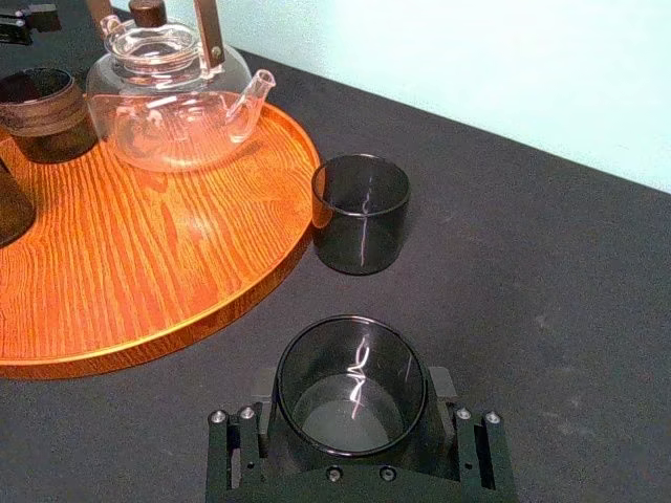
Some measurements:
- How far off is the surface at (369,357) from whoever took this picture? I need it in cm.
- 20.6 cm
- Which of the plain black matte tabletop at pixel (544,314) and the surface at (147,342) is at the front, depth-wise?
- the surface at (147,342)
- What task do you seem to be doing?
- I seem to be moving dark see-through cups, perhaps to set up or clear away a tea set.
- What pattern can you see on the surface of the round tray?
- Wavy wood grain lines
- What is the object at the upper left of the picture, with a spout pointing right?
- It is a clear glass teapot with a brown handle.
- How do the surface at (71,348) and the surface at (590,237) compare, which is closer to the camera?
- the surface at (71,348)
